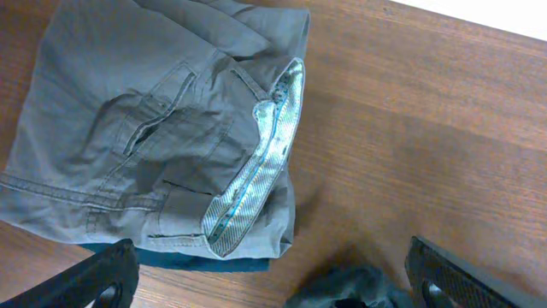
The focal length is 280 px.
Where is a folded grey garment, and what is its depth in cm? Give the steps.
Position in the image: (155, 128)
Opposite edges: (19, 120), (292, 141)
Span in pixels = √((292 − 19)² + (141 − 120)²) = 274 px
Physical span ≈ 25.8 cm
Depth = focal length × physical span ÷ span in pixels = 280 × 25.8 ÷ 274 = 26.4 cm
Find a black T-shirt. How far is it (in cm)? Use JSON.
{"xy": [350, 292], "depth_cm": 28.2}
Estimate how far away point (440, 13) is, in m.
0.365
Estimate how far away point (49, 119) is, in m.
0.255
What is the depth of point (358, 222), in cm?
32.8
